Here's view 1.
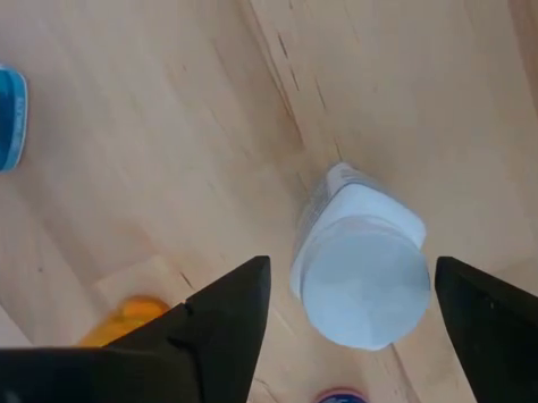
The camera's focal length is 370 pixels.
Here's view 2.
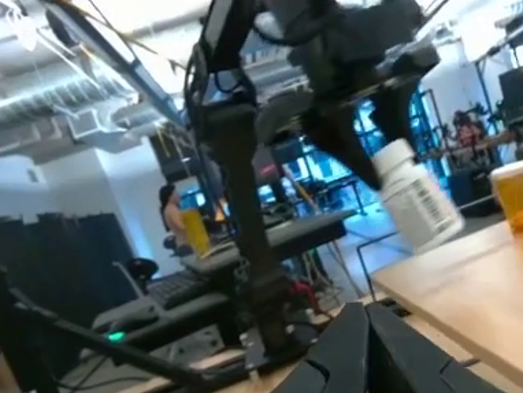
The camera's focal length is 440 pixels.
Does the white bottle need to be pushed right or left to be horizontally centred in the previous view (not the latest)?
Left.
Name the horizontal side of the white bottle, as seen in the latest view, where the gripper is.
Left.
